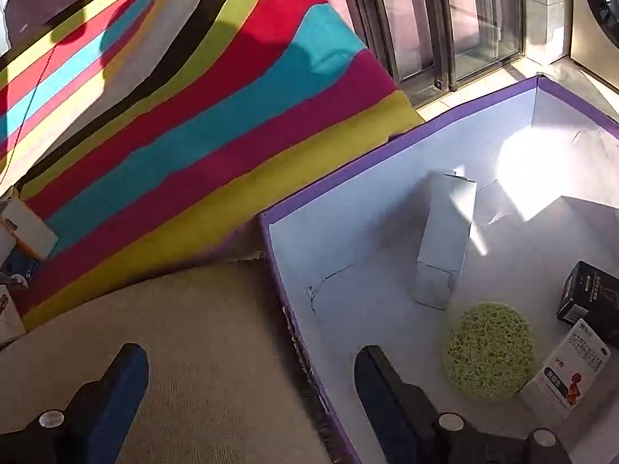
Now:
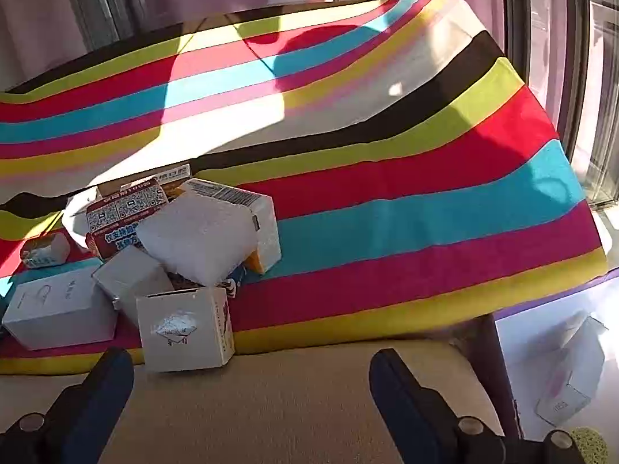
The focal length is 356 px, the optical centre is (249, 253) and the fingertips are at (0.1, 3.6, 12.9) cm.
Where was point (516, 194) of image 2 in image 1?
[280, 80]
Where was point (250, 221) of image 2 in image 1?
[0, 226]
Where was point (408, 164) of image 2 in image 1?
[177, 100]
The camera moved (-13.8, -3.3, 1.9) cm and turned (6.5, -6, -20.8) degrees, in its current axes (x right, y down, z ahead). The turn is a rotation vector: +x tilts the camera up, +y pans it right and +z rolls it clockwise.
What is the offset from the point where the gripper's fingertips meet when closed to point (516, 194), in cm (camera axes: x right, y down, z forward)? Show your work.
Match in image 1: (280, 80)
Lens distortion: too large to triangulate
Depth ≈ 24.0 cm
Right of the camera ≈ 23.0 cm
Down from the camera ≈ -5.1 cm
Offset = (right, down, depth) - fingertips = (23.0, -5.1, 24.0) - (0.1, 3.6, 12.9) = (22.9, -8.7, 11.1) cm
If I closed now, would that point be between the fingertips? no
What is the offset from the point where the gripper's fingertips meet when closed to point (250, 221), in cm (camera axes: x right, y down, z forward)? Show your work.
Match in image 1: (0, 226)
Lens distortion: too large to triangulate
Depth ≈ 20.2 cm
Right of the camera = (x - centre x) · depth / focal length = (250 - 249) · 20.2 / 356 = 0.1 cm
Down from the camera = (y - centre y) · depth / focal length = (221 - 253) · 20.2 / 356 = -1.8 cm
Offset = (right, down, depth) - fingertips = (0.1, -1.8, 20.2) - (0.1, 3.6, 12.9) = (0.0, -5.4, 7.3) cm
If I closed now, would that point be between the fingertips? no
